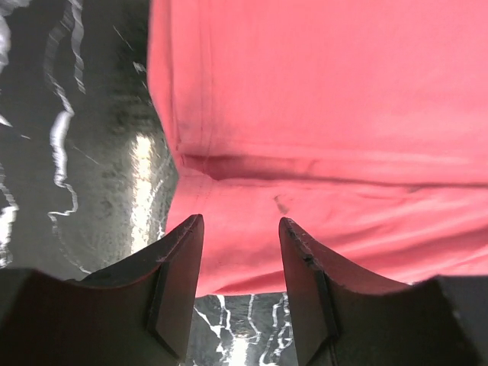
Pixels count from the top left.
<question>fingertips to the red cloth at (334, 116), forward component along the gripper's axis only, in inches?</question>
<answer>3.2 inches.</answer>
<question>How far do I need to slide sideways to line up with the red cloth, in inches?</question>
<answer>Right: 2.4 inches.</answer>
